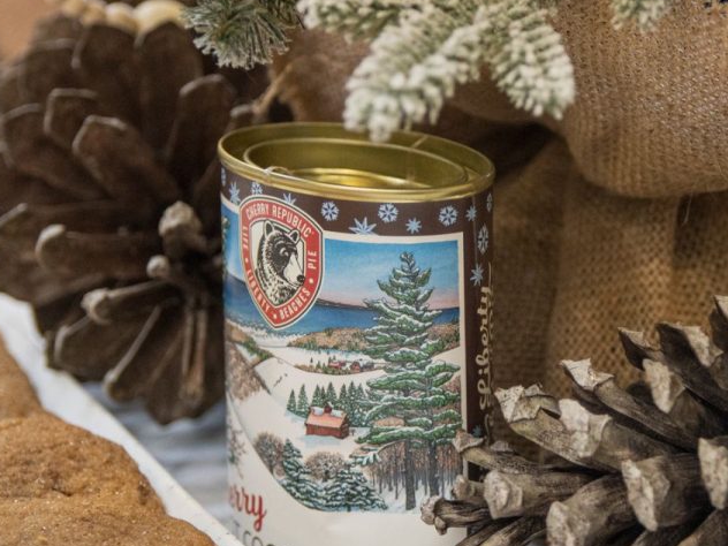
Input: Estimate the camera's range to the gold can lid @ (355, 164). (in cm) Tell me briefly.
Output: Approximately 56.8 cm.
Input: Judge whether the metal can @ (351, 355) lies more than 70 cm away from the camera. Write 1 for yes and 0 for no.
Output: 0
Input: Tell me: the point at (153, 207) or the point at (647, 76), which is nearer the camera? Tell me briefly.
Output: The nearer one is the point at (647, 76).
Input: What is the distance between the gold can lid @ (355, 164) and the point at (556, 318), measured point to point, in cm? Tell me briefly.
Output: Straight line: 7.4 cm.
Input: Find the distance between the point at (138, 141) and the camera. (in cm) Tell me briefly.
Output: Maybe 61.7 cm.
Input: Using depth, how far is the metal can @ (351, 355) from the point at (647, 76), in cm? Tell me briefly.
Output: approx 10.6 cm
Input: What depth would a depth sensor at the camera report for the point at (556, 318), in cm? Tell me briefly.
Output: About 58.4 cm.
